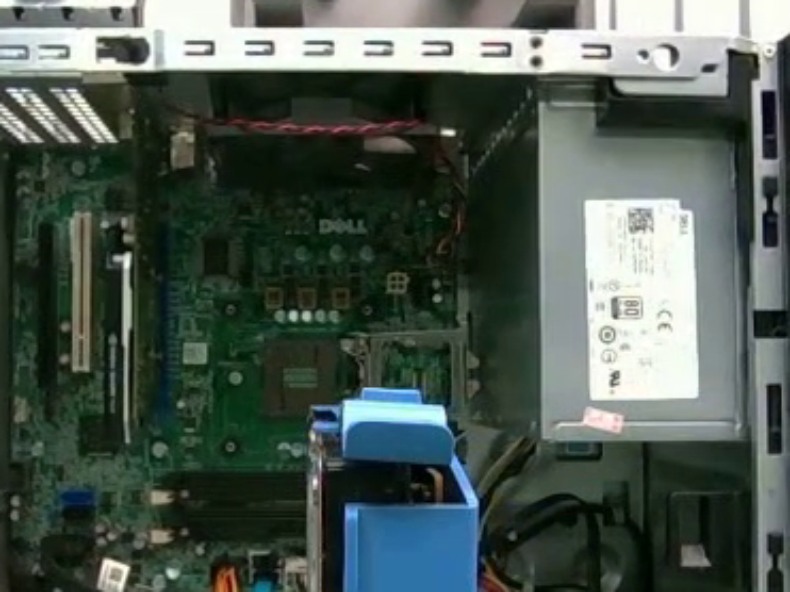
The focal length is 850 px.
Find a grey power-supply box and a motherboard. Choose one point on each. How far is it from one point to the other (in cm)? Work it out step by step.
Grey power-supply box: at (639, 290), depth: about 32.5 cm
Motherboard: at (269, 333), depth: about 46.2 cm
Gap in the image plane: about 15.3 cm
Depth gap = 46.2 - 32.5 = 13.7 cm
Total distance = sqrt(gap in the image plane^2 + depth gap^2) = sqrt(15.3^2 + 13.7^2) = 20.5 cm
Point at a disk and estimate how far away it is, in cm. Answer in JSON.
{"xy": [405, 556], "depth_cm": 12.4}
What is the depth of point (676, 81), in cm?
31.4
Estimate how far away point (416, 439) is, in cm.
12.7
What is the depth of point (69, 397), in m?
0.458
